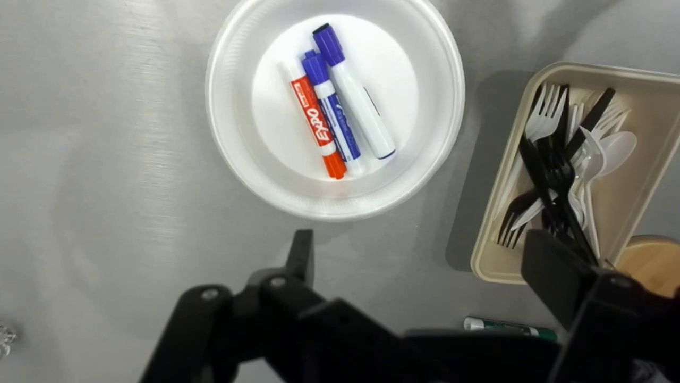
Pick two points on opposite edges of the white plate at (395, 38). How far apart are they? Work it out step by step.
Real size ≈ 22.3 cm
Opposite edges: (207, 110), (462, 110)
Size in pixels = 462 - 207 = 255 px
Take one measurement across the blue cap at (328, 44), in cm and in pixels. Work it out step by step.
Real size ≈ 3.2 cm
Opposite edges: (320, 27), (338, 63)
Size in pixels = √((338 - 320)² + (63 - 27)²) = 40 px
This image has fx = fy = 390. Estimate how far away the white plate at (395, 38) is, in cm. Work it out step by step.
Distance = focal length × real size / size in pixels = 390 × 22.3 / 255 = 34.1 cm
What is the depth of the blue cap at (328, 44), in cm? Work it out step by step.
Distance = focal length × real size / size in pixels = 390 × 3.2 / 40 = 31.2 cm
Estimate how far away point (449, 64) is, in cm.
32.8
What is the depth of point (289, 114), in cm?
36.4
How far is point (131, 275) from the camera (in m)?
0.440
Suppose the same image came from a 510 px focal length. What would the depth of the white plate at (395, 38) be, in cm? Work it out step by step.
Distance = focal length × real size / size in pixels = 510 × 22.3 / 255 = 44.6 cm
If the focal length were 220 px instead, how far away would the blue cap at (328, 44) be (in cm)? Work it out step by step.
Distance = focal length × real size / size in pixels = 220 × 3.2 / 40 = 17.6 cm
